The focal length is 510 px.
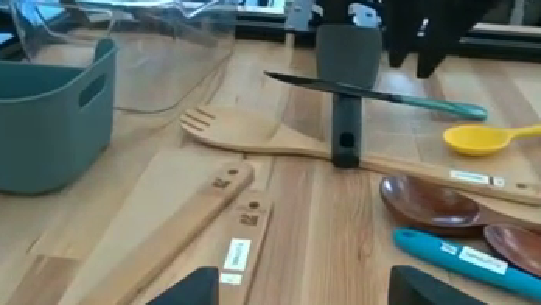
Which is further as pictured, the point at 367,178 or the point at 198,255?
the point at 367,178

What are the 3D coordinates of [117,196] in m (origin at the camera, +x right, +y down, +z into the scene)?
(-0.112, 0.033, 0.365)

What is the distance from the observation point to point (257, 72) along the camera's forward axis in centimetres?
61.0

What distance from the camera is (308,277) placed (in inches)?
11.70

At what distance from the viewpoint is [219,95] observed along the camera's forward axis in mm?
542

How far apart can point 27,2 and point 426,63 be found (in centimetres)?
36.1

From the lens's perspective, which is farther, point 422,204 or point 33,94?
point 33,94

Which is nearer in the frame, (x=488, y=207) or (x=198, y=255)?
(x=198, y=255)

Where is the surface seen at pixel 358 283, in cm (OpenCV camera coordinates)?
(5.2, 7.8, 29.5)

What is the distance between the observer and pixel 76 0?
17.65 inches

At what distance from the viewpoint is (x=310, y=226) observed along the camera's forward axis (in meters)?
0.343

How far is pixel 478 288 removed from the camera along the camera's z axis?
296 millimetres

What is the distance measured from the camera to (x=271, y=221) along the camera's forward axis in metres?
0.345

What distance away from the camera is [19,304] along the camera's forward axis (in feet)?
0.879

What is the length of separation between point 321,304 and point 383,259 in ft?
0.195

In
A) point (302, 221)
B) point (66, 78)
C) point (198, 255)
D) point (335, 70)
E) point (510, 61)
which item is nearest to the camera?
point (198, 255)

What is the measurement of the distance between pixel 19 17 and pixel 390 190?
14.57 inches

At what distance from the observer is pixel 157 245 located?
1.023 ft

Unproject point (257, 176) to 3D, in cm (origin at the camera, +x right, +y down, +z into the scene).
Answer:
(-1.1, 2.0, 39.8)

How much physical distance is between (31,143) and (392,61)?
32.5 centimetres

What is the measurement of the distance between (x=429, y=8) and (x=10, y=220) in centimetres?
35.9

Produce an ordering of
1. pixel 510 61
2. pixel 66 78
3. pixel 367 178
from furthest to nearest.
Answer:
pixel 510 61 → pixel 66 78 → pixel 367 178

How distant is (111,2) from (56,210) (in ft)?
0.653
